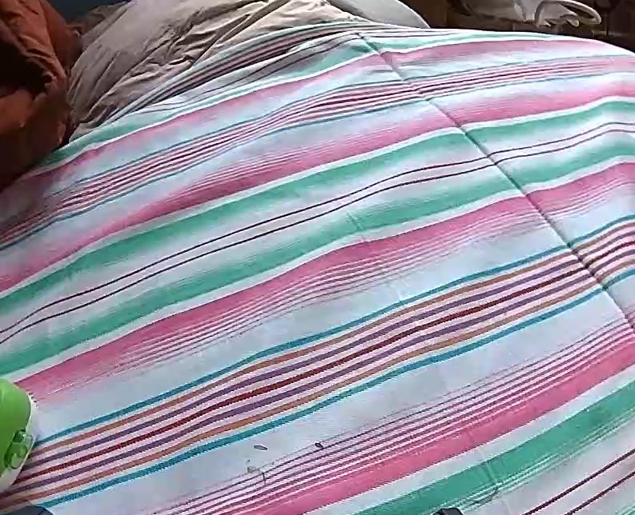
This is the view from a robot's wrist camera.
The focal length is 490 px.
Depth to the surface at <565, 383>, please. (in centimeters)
It's about 20.0 centimeters away.
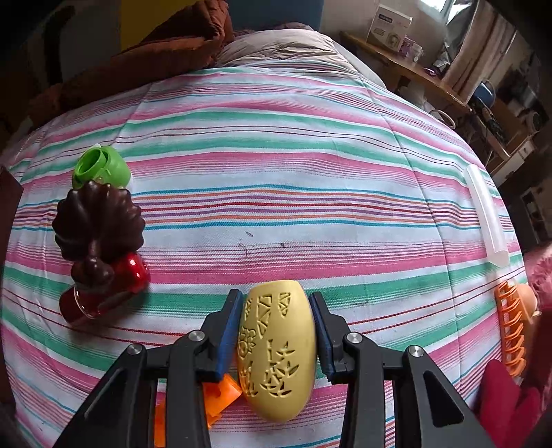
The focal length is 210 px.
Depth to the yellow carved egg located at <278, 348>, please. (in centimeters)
It's about 8.8 centimeters away.
